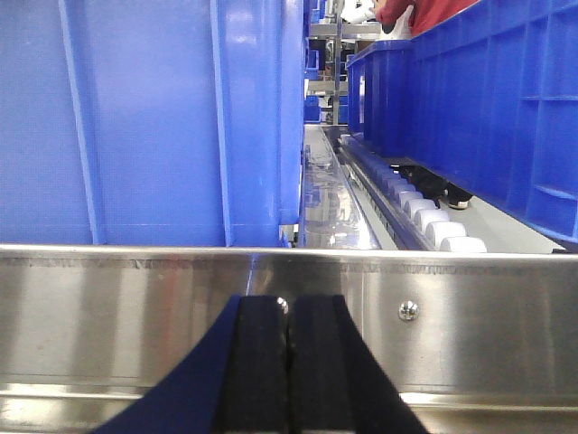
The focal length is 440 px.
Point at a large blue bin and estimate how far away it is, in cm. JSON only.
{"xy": [133, 108], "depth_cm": 20.9}
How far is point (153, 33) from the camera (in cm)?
19.9
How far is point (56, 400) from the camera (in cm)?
22.7
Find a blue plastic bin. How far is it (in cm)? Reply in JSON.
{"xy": [377, 70], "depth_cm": 68.2}
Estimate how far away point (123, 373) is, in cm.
22.6
